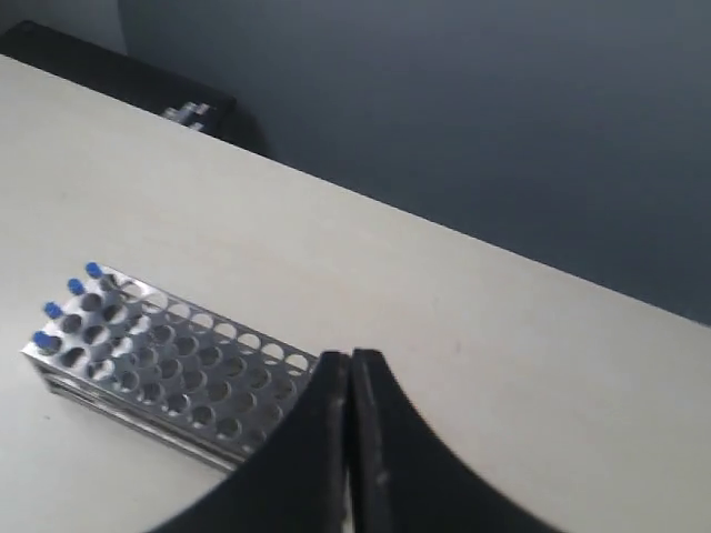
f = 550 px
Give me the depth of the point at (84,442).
53.5 centimetres
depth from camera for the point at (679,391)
65.9 centimetres
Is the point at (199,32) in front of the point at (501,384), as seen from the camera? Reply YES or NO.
NO
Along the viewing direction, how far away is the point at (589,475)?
58.2 centimetres
